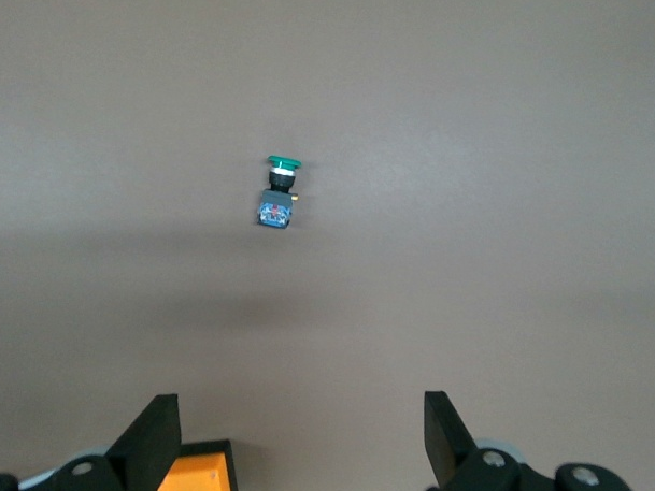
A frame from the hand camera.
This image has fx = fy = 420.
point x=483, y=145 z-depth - 478 millimeters
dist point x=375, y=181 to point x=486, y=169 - 129 millimeters
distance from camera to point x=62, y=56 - 471 millimeters
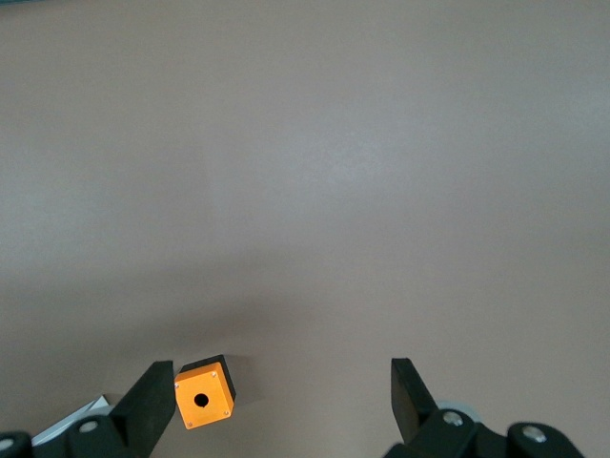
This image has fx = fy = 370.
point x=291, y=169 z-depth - 596 millimeters
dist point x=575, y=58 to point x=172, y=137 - 669 millimeters
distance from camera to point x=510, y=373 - 642 millimeters
